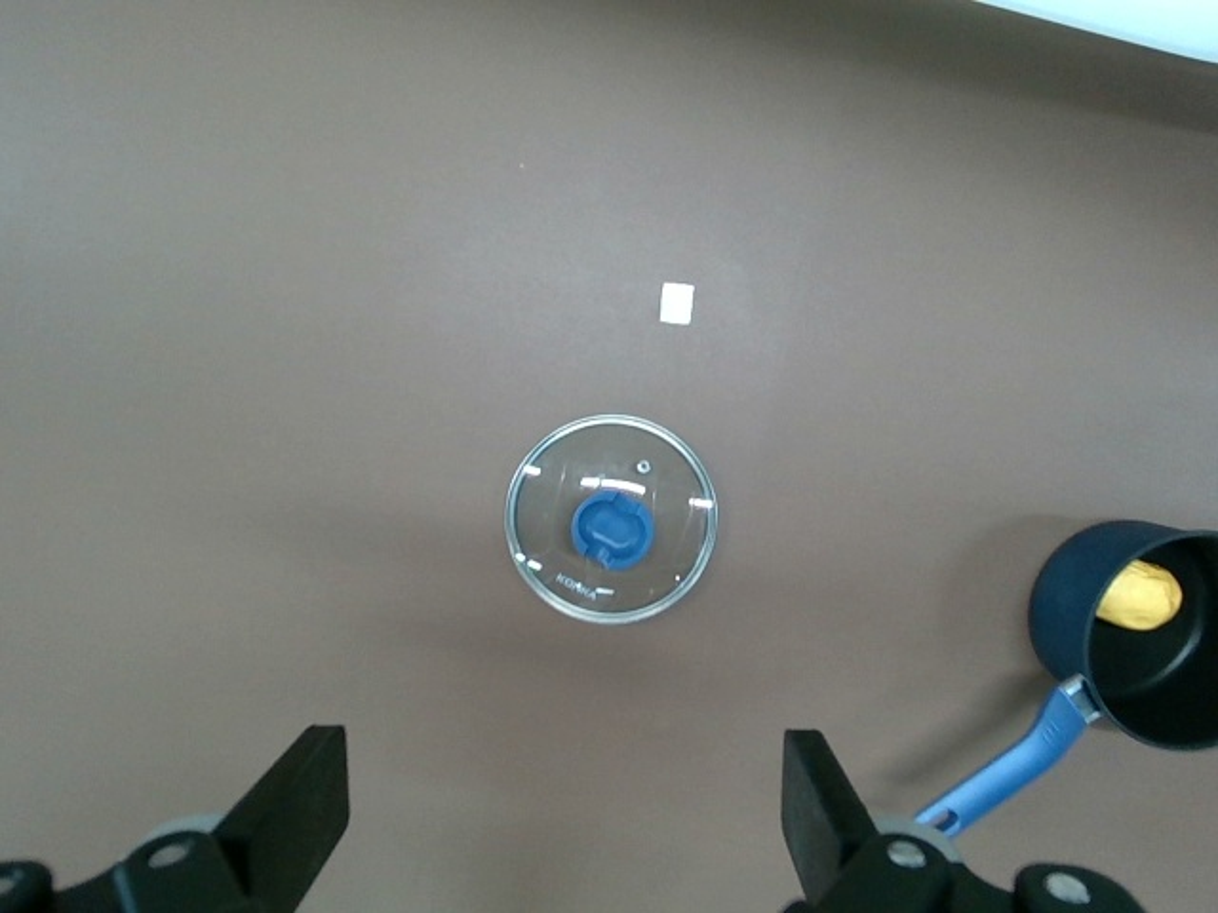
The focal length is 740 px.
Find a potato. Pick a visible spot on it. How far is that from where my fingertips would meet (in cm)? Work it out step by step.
Where the fingertips would meet: pixel (568, 743), depth ≈ 16.4 cm
Potato: pixel (1139, 598), depth ≈ 57.4 cm
Forward = object depth − fingertip depth = 57.4 − 16.4 = 41.0 cm
Right of the fingertips ≈ 42.2 cm
Down from the fingertips ≈ 4.3 cm
Total distance = √(forward² + right² + down²) = √(41.0² + 42.2² + 4.3²) = 59.0 cm
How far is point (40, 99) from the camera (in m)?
0.558
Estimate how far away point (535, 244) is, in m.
0.580
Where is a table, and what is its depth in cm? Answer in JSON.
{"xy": [566, 807], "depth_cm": 62.9}
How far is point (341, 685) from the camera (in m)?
0.612
